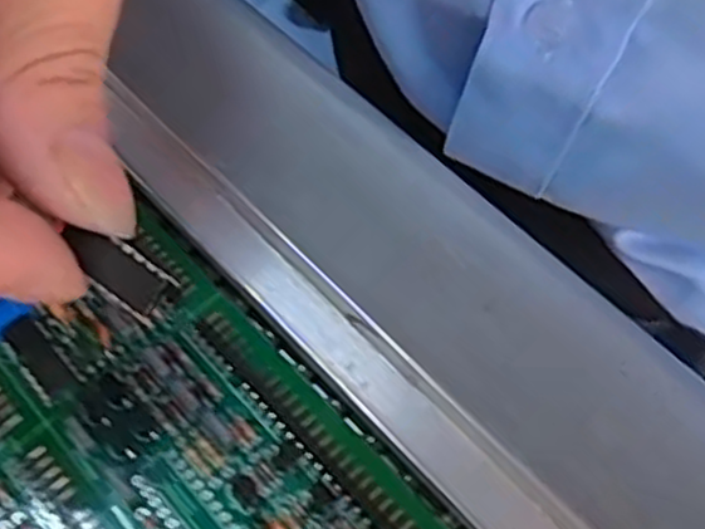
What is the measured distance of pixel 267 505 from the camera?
158 mm

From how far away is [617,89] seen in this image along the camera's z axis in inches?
7.91

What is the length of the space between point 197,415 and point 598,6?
0.370 feet

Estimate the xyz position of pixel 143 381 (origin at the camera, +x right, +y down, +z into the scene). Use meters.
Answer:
(-0.039, 0.022, 0.168)

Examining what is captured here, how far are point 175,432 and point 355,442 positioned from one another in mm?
33

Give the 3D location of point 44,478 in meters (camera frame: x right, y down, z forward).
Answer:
(-0.055, 0.038, 0.159)

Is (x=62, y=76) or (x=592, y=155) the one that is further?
(x=592, y=155)

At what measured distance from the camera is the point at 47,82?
0.13 m

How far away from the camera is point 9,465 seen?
0.16 metres

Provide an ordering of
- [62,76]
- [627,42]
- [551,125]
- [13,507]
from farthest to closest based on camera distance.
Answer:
[551,125] → [627,42] → [13,507] → [62,76]

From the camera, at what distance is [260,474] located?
16.1cm

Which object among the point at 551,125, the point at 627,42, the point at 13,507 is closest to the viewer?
the point at 13,507

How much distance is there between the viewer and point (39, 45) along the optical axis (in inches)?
5.03

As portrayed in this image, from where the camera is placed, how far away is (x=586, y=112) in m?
0.21

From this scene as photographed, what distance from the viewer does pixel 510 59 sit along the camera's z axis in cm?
20.9

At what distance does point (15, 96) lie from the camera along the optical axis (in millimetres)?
127

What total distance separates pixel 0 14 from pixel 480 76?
0.12m

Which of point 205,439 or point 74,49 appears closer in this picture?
point 74,49

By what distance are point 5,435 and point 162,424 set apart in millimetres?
29

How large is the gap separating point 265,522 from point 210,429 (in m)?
0.02

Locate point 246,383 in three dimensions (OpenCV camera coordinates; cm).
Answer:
(-2.0, 2.2, 16.8)
